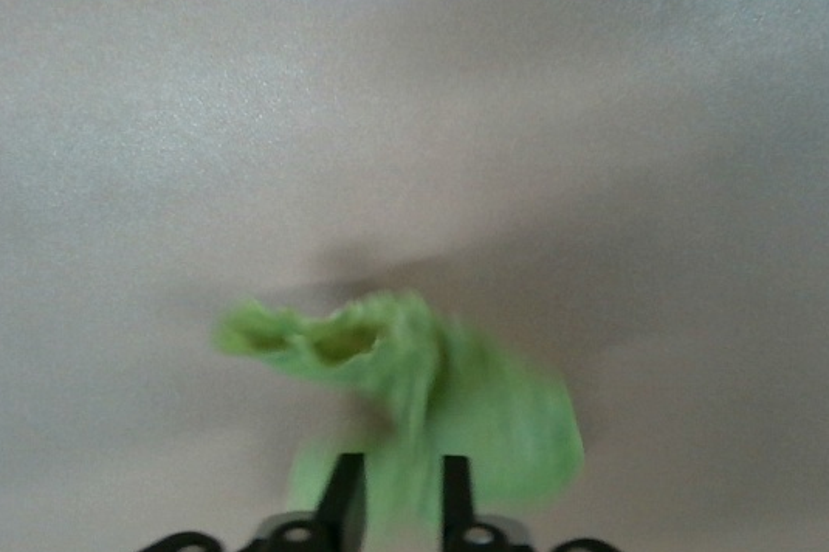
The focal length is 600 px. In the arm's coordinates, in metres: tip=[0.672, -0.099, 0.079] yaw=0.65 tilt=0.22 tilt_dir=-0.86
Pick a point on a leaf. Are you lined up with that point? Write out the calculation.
Leaf: pixel (406, 382)
Where the gripper would land: (409, 401)
Offset right in the picture: about 0.000 m
Offset up in the picture: about 0.008 m
Picture right, in the arm's axes = (cos(yaw), sin(yaw)) = (cos(0.65), sin(0.65)) = (0.796, 0.605)
Picture up, in the arm's axes = (-sin(yaw), cos(yaw)) = (-0.605, 0.796)
Move = offset right * picture right + offset up * picture up = 0.000 * (0.796, 0.605) + 0.008 * (-0.605, 0.796) = (-0.005, 0.006) m
Goal = tip + move = (0.672, -0.099) + (-0.005, 0.006) = (0.667, -0.093) m
Length of the move = sqrt((-0.005)^2 + 0.006^2) = 0.008 m
Lined up (within 0.02 m)? 0.008 < 0.02, so yes
